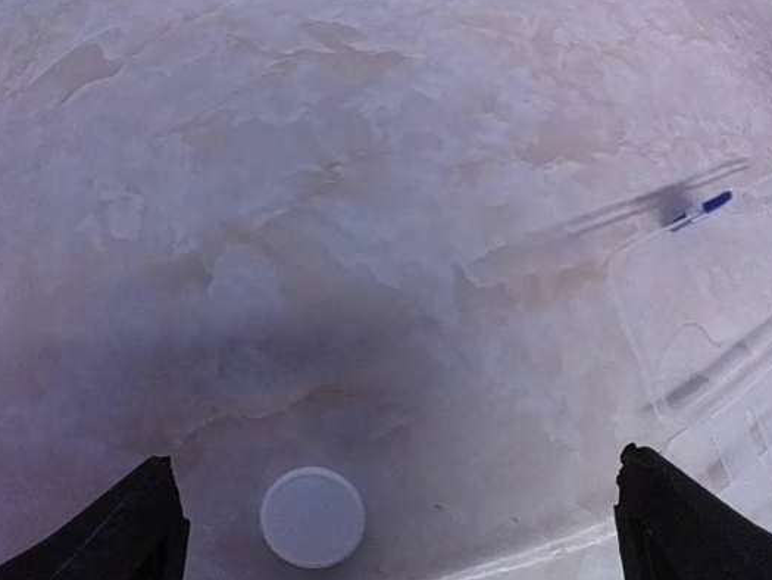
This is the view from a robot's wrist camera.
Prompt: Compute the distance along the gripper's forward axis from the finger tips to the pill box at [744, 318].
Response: 83 mm

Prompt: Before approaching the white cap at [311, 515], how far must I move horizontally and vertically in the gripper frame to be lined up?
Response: left by 25 mm, then down by 44 mm

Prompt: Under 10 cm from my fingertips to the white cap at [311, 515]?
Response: yes

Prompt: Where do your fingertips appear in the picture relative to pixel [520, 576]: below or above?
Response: above

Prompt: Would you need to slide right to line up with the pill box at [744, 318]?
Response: yes

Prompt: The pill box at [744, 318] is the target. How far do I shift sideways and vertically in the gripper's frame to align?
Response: right by 146 mm, then down by 26 mm

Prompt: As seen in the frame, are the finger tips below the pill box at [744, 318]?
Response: yes

